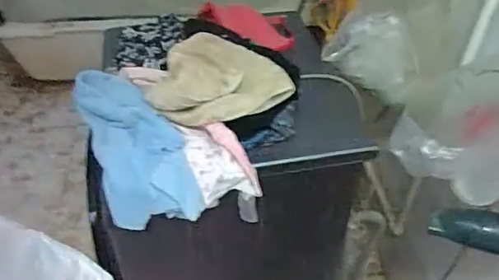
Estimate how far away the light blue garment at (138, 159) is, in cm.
93.0
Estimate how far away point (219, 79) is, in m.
0.970
